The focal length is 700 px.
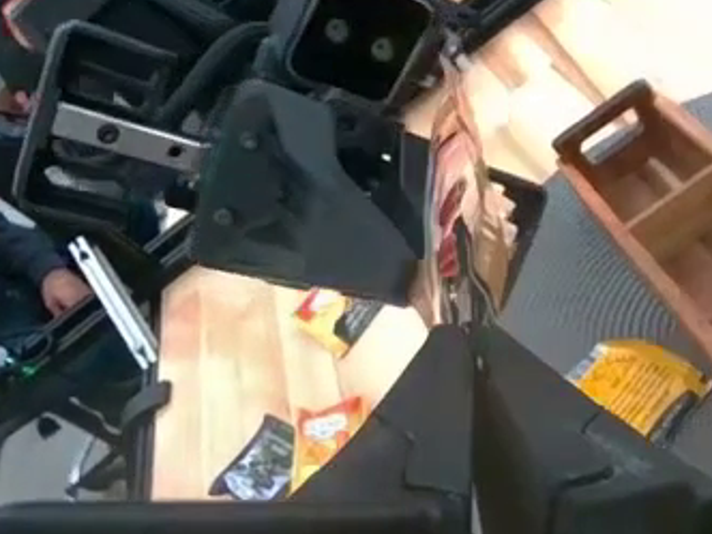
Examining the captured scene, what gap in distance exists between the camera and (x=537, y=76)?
0.596m

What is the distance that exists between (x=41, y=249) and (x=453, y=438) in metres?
1.712

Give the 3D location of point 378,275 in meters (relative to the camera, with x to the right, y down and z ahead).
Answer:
(0.006, 0.002, 0.177)

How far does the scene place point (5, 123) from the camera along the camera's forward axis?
67.2cm

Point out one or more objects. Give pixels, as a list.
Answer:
- tan flat tea sachet [453, 194]

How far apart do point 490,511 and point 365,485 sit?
3.3 centimetres

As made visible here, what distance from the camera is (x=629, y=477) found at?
0.061 metres

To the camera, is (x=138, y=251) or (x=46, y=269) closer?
(x=138, y=251)

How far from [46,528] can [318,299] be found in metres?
0.555

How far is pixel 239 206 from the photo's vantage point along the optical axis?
0.207 metres

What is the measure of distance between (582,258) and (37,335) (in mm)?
695

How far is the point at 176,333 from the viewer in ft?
2.362

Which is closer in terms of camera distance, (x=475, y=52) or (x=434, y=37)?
(x=434, y=37)

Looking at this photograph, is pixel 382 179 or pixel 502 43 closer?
pixel 382 179

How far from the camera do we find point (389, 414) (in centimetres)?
7.4

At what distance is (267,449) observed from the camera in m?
0.527

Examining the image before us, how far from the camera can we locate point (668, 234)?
0.384m

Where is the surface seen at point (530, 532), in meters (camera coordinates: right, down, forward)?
(0.018, 0.027, 0.070)
